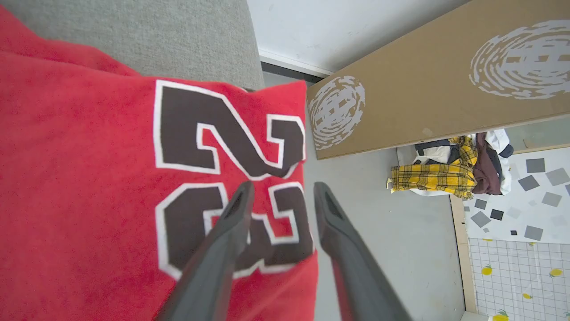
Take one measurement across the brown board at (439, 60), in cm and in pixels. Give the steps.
Physical span ≈ 25.0 cm
Endpoints: (432, 21), (453, 135)
Apparent span = sqrt((453 - 432)^2 + (135 - 21)^2) = 116 px
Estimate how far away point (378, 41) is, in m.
0.607
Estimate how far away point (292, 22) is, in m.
0.483
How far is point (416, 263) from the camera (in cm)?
101.4
